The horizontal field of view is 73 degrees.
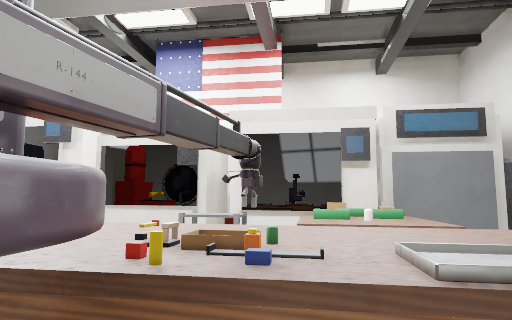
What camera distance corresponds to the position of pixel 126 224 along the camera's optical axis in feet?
7.737

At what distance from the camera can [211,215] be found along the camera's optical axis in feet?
13.827

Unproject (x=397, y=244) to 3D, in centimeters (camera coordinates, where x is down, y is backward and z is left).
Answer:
(27.6, -112.6, -46.2)

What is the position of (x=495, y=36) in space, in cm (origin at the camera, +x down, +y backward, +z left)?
(-225.3, -628.9, -436.8)

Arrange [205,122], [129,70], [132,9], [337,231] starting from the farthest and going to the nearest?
[132,9]
[337,231]
[205,122]
[129,70]

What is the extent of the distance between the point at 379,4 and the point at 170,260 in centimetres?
584.2

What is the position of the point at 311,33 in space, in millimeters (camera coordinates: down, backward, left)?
(-2553, -6960, -1120)

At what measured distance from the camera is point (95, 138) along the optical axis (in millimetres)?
6217

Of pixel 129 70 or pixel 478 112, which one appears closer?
pixel 129 70

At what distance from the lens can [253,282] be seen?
79.0 cm

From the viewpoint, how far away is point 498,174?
17.223 feet

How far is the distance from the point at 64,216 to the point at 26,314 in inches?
28.17

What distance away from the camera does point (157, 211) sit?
5.934 metres

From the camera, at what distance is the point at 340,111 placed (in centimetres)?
533.3

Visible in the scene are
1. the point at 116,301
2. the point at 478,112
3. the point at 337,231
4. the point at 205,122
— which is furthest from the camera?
the point at 478,112

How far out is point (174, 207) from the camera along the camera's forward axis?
589.4 cm

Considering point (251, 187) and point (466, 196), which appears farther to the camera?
point (466, 196)

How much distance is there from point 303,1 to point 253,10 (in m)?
0.842

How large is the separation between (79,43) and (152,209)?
229.54 inches

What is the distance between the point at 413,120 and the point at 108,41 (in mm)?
6265

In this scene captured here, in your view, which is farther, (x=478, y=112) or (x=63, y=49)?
(x=478, y=112)

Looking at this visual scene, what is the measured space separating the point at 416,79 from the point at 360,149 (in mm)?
3986

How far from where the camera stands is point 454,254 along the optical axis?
1.113 m
